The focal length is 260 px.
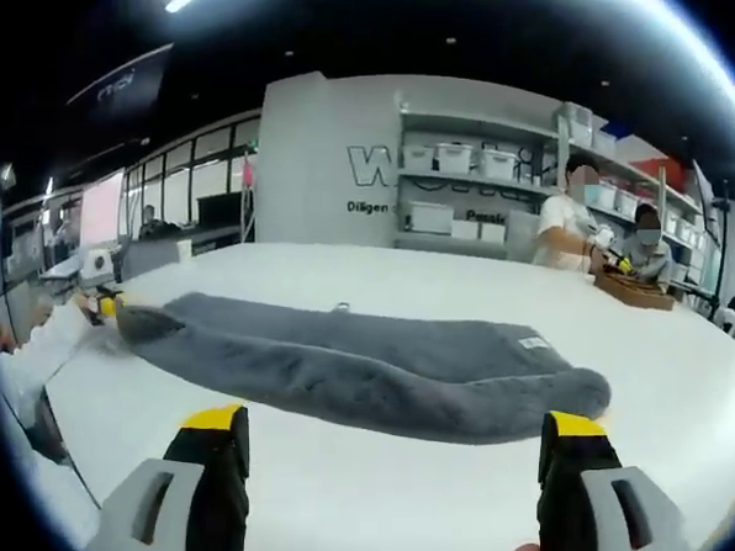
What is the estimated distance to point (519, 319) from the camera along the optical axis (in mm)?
450

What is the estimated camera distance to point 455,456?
172 mm

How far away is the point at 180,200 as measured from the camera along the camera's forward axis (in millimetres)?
3751

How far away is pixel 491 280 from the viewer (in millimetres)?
726

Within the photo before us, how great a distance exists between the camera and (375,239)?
2862 mm

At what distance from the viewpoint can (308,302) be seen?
50.7cm

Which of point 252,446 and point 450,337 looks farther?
point 450,337

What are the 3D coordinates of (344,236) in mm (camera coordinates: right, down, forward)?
(-257, -444, 2912)

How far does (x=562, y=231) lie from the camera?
1.000 meters

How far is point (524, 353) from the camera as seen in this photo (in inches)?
12.87

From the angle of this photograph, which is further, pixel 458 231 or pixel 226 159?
pixel 226 159

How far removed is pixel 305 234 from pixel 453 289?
8.372ft

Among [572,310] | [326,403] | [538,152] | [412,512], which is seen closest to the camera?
[412,512]

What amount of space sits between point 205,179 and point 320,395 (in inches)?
182.88

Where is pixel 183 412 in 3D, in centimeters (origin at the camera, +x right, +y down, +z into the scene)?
(-19.7, 13.7, 19.4)

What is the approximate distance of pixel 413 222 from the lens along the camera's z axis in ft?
7.743

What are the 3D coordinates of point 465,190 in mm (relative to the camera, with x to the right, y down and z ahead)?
(1018, -917, 2525)

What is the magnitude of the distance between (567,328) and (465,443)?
391 millimetres

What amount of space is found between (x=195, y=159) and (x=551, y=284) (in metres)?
5.059

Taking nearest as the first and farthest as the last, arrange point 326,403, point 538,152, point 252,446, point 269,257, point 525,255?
point 252,446 < point 326,403 < point 269,257 < point 525,255 < point 538,152

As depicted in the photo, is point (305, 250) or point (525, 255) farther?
point (525, 255)

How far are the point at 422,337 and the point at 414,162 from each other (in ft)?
6.976

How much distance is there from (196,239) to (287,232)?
108.0cm
